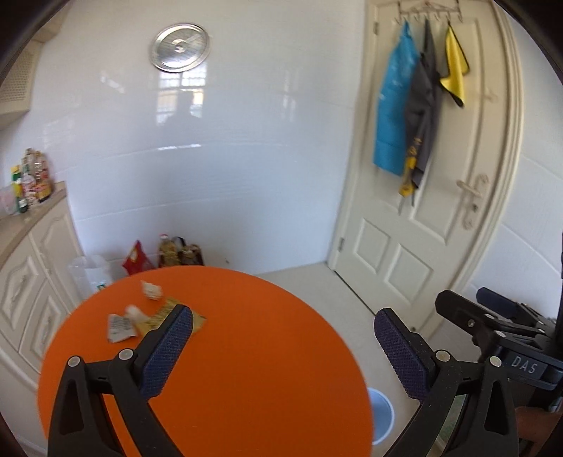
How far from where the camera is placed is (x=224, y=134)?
1044 millimetres

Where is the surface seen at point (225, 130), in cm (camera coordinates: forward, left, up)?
(103.5, 28.4, 55.8)

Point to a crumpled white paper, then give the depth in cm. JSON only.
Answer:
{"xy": [151, 290], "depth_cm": 42.2}

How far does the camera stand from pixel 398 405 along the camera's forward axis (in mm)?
728

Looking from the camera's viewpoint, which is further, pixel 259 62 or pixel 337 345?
pixel 259 62

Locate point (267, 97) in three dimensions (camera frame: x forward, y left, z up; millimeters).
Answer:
(1011, 63, 748)

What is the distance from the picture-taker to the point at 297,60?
0.93m

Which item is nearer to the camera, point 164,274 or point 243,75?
point 164,274

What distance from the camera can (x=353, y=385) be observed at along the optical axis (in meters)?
0.29

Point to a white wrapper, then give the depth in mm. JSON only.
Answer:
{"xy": [119, 327], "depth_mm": 332}

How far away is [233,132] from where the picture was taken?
3.469 ft

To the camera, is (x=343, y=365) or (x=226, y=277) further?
(x=226, y=277)

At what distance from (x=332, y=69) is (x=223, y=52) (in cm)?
64.8

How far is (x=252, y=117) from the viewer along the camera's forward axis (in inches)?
41.20

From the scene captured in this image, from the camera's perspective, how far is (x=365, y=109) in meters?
1.20

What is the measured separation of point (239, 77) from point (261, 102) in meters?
0.19

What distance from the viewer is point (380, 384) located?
33.61 inches

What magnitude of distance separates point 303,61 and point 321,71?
0.13 meters

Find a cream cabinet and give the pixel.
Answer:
[31, 274]

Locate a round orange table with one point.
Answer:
(246, 352)

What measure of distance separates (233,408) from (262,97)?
125.5 centimetres
